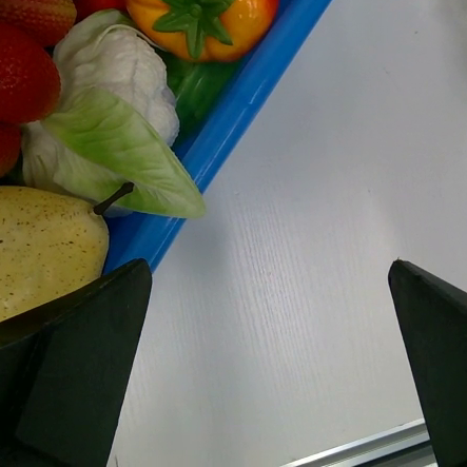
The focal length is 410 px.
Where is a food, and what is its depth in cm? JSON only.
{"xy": [207, 11], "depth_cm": 20.5}
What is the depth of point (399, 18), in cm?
36.5
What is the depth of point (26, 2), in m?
0.184
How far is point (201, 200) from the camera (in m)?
0.201
